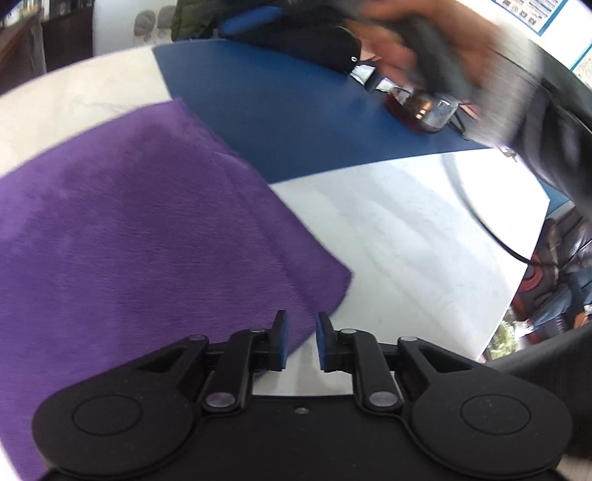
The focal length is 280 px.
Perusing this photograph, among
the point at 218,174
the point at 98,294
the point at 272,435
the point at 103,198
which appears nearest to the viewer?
the point at 272,435

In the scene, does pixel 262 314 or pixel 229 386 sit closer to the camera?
pixel 229 386

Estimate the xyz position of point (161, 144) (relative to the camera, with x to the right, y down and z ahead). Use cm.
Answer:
(-14.7, -11.4, 24.6)

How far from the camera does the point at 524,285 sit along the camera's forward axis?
3.506 feet

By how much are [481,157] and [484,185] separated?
0.383 ft

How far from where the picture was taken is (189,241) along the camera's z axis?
21.0 centimetres

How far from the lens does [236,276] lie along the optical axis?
21.1 cm

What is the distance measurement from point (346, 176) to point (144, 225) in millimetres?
229

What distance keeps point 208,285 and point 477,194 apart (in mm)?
479

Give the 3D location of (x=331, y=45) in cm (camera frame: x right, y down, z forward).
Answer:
(6.4, -43.8, 45.6)

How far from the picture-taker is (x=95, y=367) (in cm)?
13.9

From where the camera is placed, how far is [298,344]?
20.5cm

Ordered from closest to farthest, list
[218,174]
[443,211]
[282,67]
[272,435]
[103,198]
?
[272,435] < [103,198] < [218,174] < [443,211] < [282,67]

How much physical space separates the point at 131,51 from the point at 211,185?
0.381 meters

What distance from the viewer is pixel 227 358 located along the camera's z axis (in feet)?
0.271

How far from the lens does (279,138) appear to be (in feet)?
1.016

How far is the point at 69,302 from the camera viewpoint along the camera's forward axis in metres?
0.149

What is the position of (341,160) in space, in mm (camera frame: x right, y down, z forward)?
(50, -117, 330)

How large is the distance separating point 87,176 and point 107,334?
0.156 meters

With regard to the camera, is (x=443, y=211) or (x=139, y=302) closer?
(x=139, y=302)

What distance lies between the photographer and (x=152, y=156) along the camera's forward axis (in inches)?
9.23

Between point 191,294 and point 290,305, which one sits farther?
point 290,305

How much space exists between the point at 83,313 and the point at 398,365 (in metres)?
0.206
